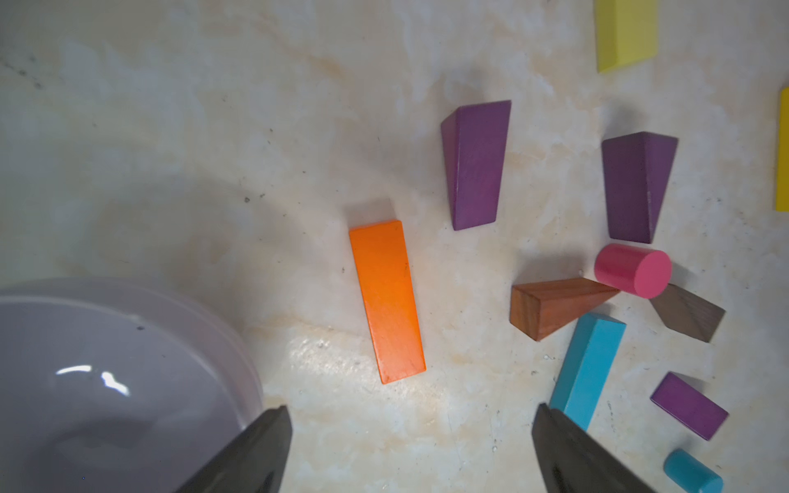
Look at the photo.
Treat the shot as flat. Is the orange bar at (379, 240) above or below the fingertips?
above

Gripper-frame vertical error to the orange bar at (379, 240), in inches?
up by 1.2 in

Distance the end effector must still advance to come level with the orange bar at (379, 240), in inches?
3.0 in

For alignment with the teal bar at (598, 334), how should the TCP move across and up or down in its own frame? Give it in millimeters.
right by 139 mm / down by 45 mm

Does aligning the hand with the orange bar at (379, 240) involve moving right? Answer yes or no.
no

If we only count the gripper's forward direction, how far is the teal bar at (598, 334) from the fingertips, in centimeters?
9.2 cm

